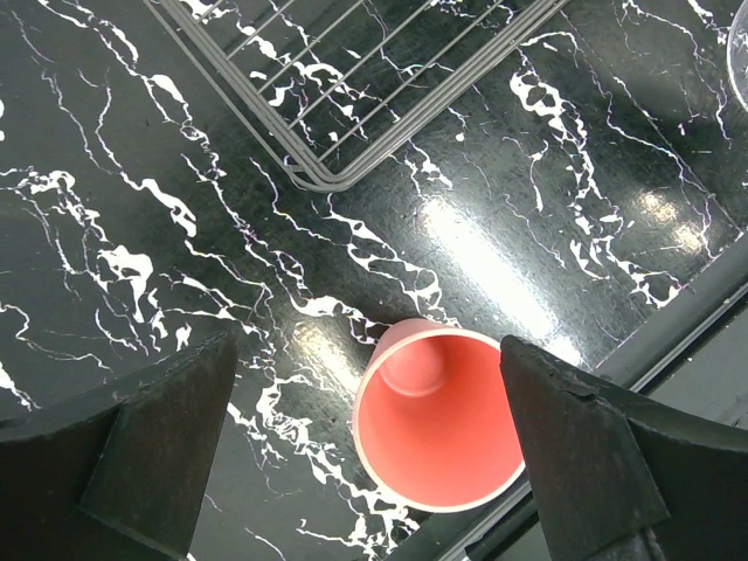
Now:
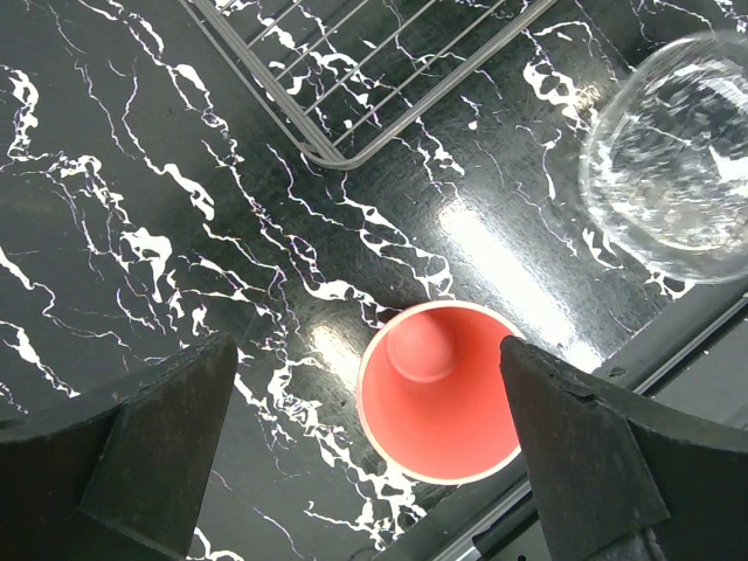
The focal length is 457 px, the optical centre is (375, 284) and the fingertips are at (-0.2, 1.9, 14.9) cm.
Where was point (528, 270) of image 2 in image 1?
[517, 282]
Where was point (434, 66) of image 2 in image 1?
[420, 76]
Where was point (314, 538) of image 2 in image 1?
[307, 555]
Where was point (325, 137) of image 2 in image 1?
[310, 151]
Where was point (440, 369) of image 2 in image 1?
[432, 384]
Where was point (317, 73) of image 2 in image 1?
[300, 83]
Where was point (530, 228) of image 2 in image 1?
[518, 240]
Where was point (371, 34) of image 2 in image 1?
[355, 44]
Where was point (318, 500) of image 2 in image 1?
[310, 518]
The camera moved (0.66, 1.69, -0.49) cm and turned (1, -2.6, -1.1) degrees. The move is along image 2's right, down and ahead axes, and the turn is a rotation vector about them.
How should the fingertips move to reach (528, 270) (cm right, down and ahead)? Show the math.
In image 1: (517, 282)
Lens distortion: small
With the camera's turn undone = (517, 282) rotated by (-1, 2.6, 1.1) degrees = (540, 293)
Parallax in y = 293 - 270 = 23 px
Pixels from centre = 293 - 284 = 9 px
Depth = (focal length · move down - pixels from centre · move ahead) / parallax = (457 · 1.69 - 9 · (-0.49)) / 23 = (772.33 - (-4.41)) / 23 = 776.74 / 23 = 33.8 cm
Right of the camera = (x - centre x) · depth / focal length = (528 - 375) · 33.8 / 457 = 11.3 cm
Down from the camera = (y - centre y) · depth / focal length = (270 - 284) · 33.8 / 457 = -1.0 cm
From the fingertips = (right, down, depth) - fingertips = (11.3, -1.0, 33.8) - (-0.2, 1.9, 14.9) = (11.5, -2.9, 18.9) cm
Between the fingers? no
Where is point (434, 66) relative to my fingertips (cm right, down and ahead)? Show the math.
In image 1: (420, 76)
Lens distortion: small, but the parallax is too slight for a reliable depth
Depth ≈ 32.7 cm
Right of the camera ≈ 4.2 cm
Down from the camera ≈ -15.8 cm
From the fingertips = (right, down, depth) - fingertips = (4.2, -15.8, 32.7) - (-0.2, 1.9, 14.9) = (4.4, -17.7, 17.8) cm
Between the fingers? no
